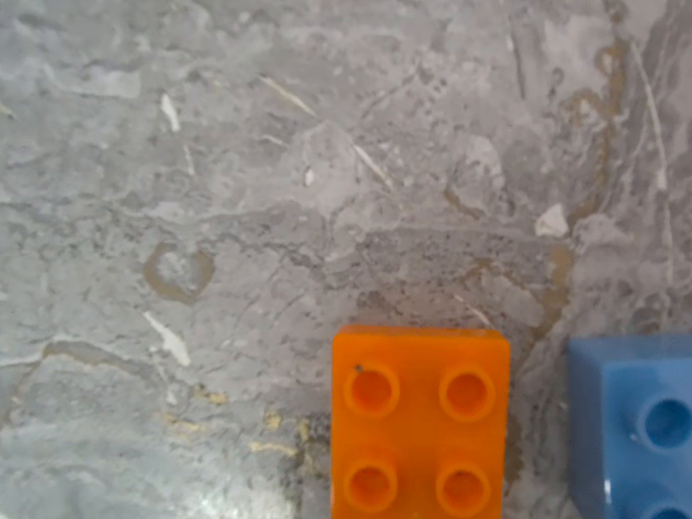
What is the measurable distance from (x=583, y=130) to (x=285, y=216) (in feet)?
0.194

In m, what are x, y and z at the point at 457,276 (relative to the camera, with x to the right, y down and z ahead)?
(0.022, 0.003, 0.092)

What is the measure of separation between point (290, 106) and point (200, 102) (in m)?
0.018

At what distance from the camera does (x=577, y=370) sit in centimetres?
8.3

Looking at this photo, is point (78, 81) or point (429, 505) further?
point (78, 81)

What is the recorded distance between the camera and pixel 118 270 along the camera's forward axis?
0.103 metres

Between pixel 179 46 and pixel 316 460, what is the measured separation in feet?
0.267

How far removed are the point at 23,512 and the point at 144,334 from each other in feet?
0.157

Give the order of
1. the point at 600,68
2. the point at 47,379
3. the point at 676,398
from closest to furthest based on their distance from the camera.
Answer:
the point at 676,398, the point at 600,68, the point at 47,379

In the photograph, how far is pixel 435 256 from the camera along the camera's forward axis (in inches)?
3.63

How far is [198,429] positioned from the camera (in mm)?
102

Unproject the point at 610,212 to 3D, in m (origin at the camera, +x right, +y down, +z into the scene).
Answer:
(0.051, -0.008, 0.086)

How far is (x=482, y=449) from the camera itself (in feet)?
0.257

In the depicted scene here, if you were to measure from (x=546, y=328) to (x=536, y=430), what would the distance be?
0.020 m

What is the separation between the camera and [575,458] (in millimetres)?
86

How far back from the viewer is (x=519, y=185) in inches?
3.50

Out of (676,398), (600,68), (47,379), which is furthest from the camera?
(47,379)

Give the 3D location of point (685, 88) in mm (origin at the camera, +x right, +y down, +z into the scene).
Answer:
(63, -30, 83)

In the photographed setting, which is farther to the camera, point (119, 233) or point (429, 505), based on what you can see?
point (119, 233)

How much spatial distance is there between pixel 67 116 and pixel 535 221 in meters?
0.094

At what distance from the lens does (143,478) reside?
0.105 metres

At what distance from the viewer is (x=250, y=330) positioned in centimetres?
9.9

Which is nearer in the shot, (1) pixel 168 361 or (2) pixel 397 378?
(2) pixel 397 378
